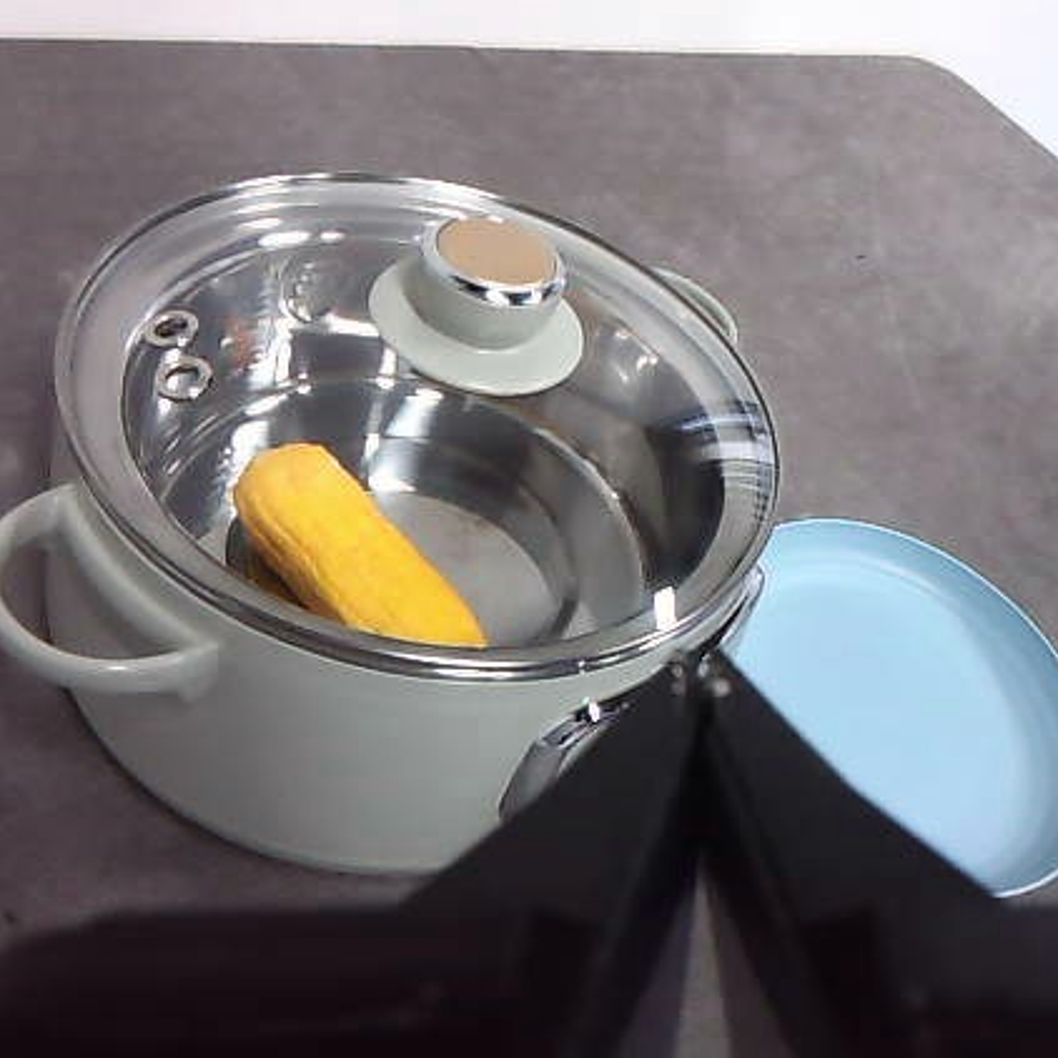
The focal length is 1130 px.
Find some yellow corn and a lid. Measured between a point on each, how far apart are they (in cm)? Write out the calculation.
Yellow corn: pixel (314, 525), depth ≈ 38.4 cm
Lid: pixel (592, 505), depth ≈ 48.8 cm
Difference in the image plane ≈ 8.4 cm
Depth difference = 48.8 − 38.4 = 10.4 cm
Straight-line distance = √(difference in the image plane² + depth difference²) = √(8.4² + 10.4²) = 13.4 cm
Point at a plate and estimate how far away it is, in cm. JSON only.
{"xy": [921, 683], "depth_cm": 54.2}
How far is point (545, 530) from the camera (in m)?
0.490
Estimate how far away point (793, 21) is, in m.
1.052
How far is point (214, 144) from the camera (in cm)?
67.1
